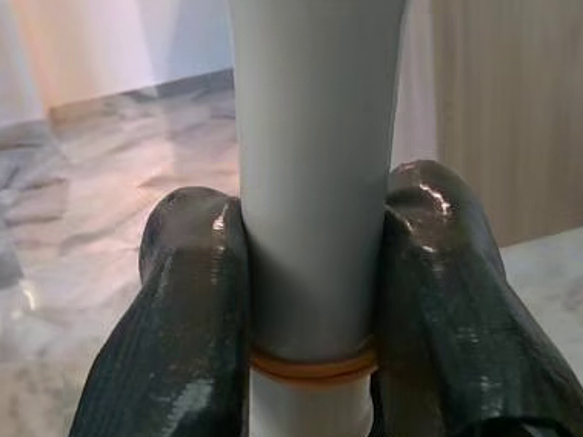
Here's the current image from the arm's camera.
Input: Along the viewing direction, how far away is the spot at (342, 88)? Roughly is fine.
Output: Around 7 centimetres
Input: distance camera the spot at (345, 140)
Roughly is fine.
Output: Around 8 centimetres
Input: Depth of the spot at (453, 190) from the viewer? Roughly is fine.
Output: Around 10 centimetres
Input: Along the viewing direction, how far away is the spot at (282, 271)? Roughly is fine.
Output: Around 8 centimetres
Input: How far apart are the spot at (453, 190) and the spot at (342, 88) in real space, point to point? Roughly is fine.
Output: Around 4 centimetres
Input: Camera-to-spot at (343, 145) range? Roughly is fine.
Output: Around 8 centimetres
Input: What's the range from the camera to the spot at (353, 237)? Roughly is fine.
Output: Around 8 centimetres
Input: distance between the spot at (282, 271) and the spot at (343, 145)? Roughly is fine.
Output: Around 2 centimetres
